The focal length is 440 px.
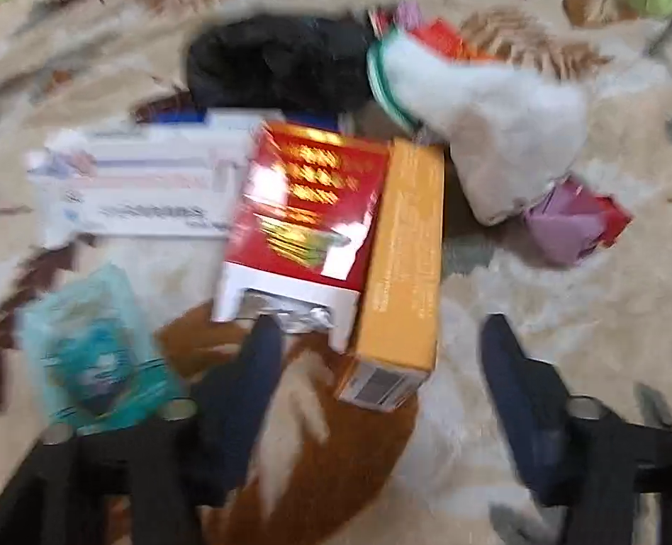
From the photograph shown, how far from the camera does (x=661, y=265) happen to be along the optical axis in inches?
7.60

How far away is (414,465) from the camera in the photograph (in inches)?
5.84

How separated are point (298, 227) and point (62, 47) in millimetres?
349

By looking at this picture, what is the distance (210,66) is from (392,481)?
19.6cm

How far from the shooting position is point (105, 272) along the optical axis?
0.558ft

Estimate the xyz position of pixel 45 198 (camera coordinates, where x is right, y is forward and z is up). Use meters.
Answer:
(-0.152, 0.188, 0.032)

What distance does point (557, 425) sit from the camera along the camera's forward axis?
0.07 meters

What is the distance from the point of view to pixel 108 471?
69mm

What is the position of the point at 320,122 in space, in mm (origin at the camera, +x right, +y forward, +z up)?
(-8, 201, 72)

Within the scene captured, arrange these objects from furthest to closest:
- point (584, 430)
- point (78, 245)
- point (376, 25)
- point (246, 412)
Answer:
point (376, 25) → point (78, 245) → point (246, 412) → point (584, 430)

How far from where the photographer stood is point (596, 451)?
6.2 centimetres

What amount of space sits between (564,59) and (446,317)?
282mm

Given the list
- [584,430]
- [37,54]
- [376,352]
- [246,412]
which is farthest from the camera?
[37,54]

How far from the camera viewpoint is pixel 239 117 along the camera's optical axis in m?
0.21

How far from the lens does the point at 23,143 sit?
0.795 feet

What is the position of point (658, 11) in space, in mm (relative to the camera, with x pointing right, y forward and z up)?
(422, 376, 332)

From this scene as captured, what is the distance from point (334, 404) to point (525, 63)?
0.30 m

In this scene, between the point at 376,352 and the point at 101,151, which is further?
the point at 101,151

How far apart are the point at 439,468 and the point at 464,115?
13.6 cm

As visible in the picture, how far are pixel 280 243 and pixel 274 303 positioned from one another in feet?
0.08

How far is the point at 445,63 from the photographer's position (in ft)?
0.55

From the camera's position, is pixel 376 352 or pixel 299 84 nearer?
pixel 376 352
